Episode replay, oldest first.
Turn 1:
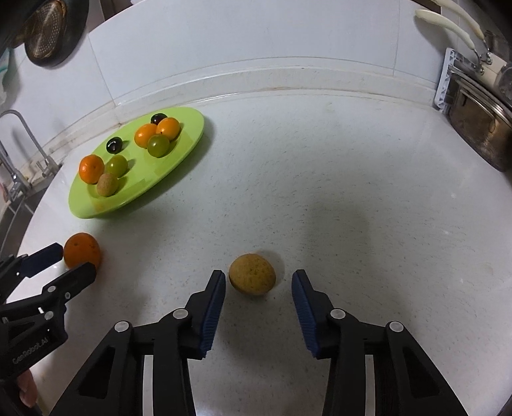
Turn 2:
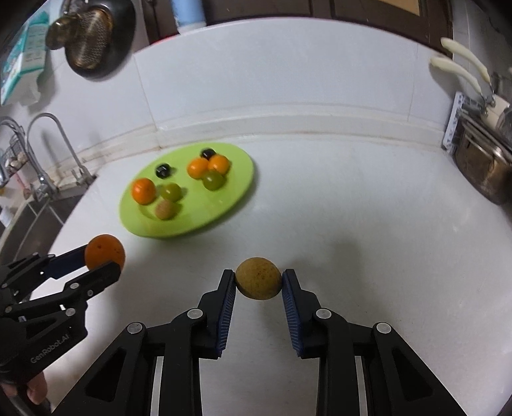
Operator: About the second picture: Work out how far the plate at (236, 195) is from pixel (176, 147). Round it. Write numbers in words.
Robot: twenty-six centimetres
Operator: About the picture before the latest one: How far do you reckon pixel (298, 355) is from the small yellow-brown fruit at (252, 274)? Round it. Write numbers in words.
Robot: six centimetres
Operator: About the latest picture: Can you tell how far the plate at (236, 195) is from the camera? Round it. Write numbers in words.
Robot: twenty-five centimetres
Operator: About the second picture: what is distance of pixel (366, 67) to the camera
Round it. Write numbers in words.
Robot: twenty-eight centimetres
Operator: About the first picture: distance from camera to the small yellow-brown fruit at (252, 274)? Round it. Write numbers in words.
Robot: eleven centimetres
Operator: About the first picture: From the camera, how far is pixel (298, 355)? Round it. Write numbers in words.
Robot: nine centimetres
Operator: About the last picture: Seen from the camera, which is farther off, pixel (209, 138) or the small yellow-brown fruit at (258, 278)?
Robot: pixel (209, 138)
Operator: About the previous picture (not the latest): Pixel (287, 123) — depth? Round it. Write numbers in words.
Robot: twenty-four centimetres
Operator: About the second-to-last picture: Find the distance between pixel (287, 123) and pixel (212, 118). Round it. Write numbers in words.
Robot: eleven centimetres
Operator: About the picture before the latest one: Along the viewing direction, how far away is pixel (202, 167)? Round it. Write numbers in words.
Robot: twenty centimetres
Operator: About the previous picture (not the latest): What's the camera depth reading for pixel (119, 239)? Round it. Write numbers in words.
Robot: sixteen centimetres
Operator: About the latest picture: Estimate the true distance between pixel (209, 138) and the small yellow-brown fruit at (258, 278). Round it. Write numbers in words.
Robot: thirty-eight centimetres
